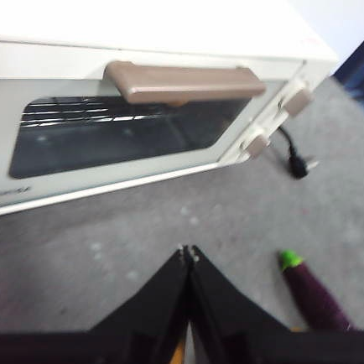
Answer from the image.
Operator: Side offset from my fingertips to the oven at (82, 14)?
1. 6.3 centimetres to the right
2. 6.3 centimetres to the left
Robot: 2.
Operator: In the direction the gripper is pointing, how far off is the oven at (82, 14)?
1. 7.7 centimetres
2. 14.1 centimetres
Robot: 2.
